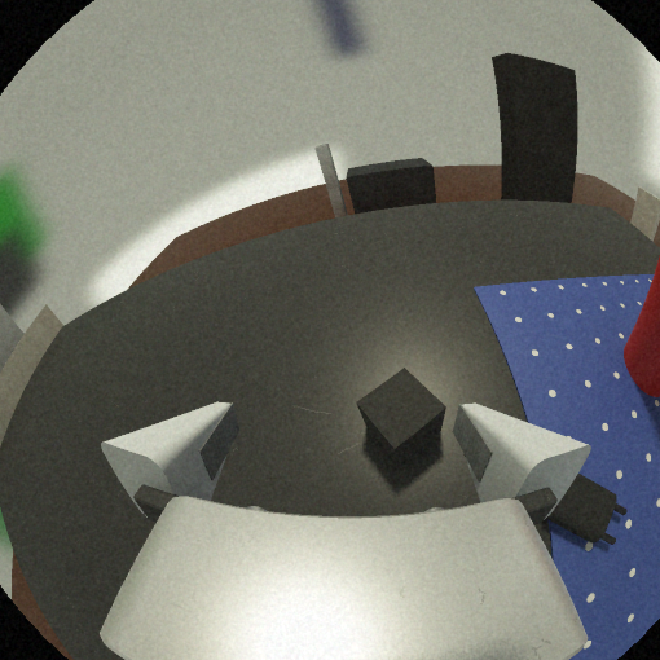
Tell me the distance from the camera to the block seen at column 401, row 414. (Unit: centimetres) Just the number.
12.4
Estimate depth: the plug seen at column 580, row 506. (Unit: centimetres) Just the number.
6.6
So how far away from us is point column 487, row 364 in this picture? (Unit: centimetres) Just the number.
16.3
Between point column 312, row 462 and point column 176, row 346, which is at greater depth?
point column 176, row 346
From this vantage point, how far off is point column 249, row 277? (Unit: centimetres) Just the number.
34.9
